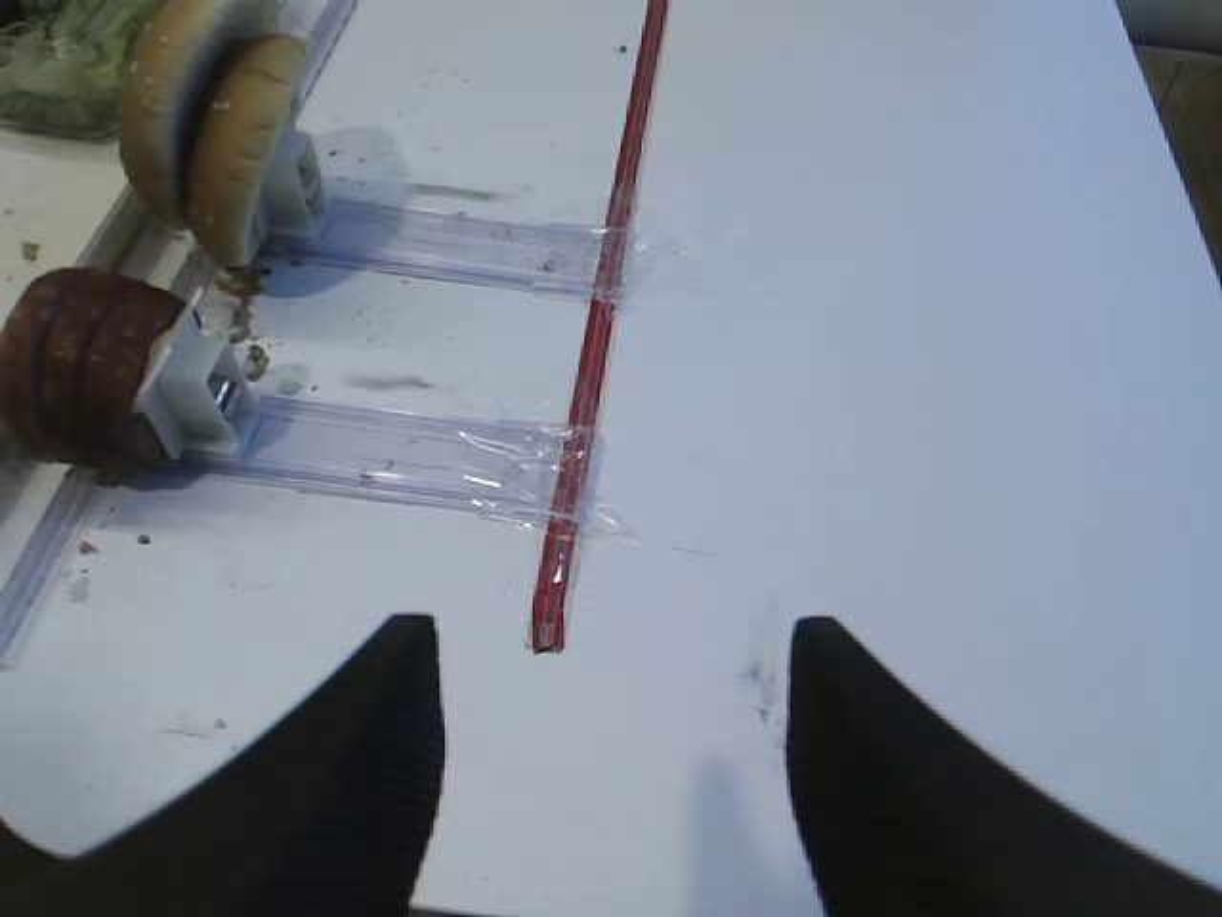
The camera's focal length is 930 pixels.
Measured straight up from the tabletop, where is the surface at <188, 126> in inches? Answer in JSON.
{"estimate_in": 3.0}
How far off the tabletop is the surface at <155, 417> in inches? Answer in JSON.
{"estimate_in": 1.4}
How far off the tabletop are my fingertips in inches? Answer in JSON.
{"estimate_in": 6.6}
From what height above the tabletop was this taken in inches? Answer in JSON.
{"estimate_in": 11.2}
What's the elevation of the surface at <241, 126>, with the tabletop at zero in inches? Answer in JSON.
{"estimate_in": 3.1}
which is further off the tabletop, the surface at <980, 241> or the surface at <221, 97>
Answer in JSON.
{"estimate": "surface at <221, 97>"}
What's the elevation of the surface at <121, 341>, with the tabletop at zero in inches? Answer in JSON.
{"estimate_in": 2.2}
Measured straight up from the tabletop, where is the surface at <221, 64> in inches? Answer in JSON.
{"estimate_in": 3.4}
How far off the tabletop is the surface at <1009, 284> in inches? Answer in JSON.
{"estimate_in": 0.0}
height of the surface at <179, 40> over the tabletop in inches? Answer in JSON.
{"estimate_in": 4.0}
